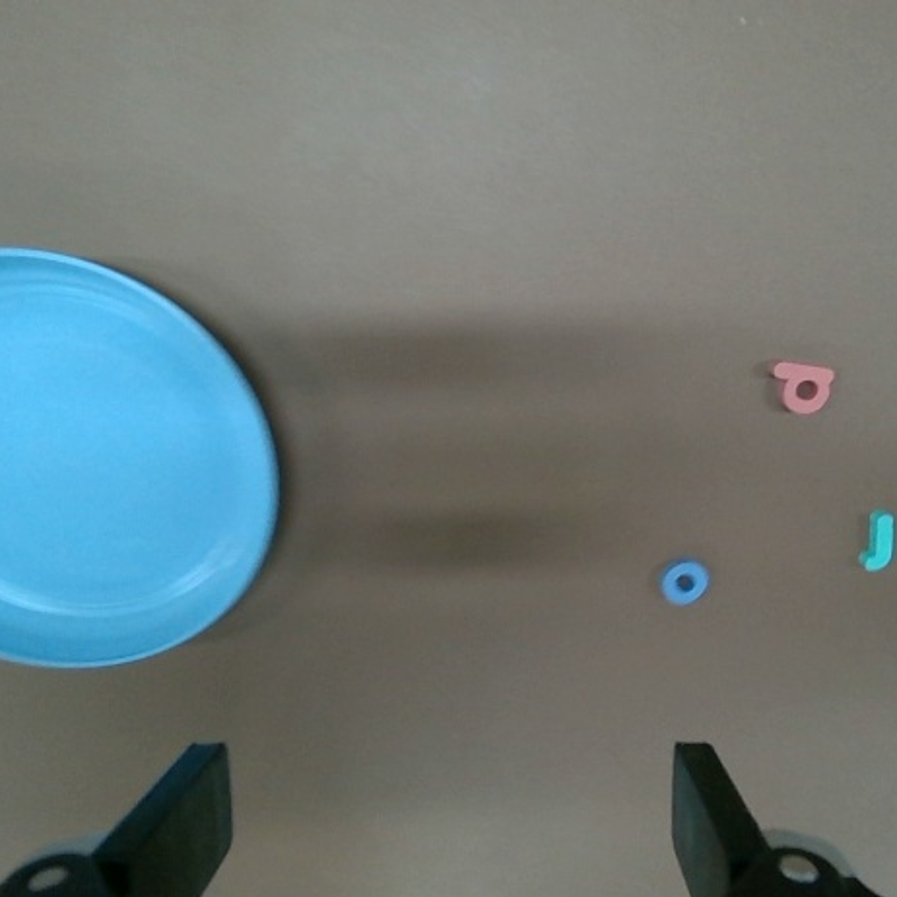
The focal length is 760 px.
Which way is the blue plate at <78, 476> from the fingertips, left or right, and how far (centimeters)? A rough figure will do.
left: 19 cm
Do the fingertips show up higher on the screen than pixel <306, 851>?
yes
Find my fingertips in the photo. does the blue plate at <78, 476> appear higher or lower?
higher
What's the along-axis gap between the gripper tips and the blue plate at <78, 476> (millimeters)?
197 mm
